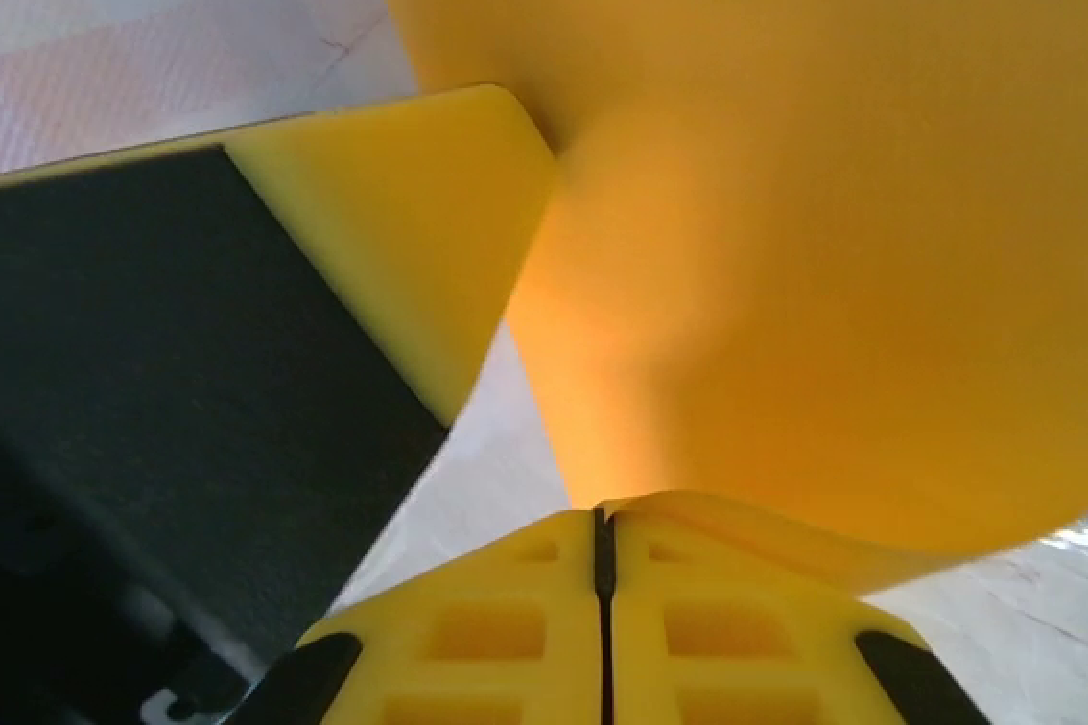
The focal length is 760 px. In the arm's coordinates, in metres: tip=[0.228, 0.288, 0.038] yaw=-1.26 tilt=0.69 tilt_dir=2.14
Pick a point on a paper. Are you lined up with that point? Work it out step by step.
Paper: at (851, 152)
Going straight down, the gripper lands at: (694, 451)
Offset right in the picture: about 0.012 m
Offset up in the picture: about 0.047 m
Picture right, in the arm's axes = (cos(yaw), sin(yaw)) = (cos(-1.26), sin(-1.26)) = (0.306, -0.952)
Picture up, in the arm's axes = (-sin(yaw), cos(yaw)) = (0.952, 0.306)
Move = offset right * picture right + offset up * picture up = 0.012 * (0.306, -0.952) + 0.047 * (0.952, 0.306) = (0.048, 0.003) m
Target = tip + move = (0.228, 0.288) + (0.048, 0.003) = (0.276, 0.291) m
Distance to move = sqrt(0.048^2 + 0.003^2) = 0.048 m
Lined up (within 0.02 m)? 0.048 >= 0.02, so no
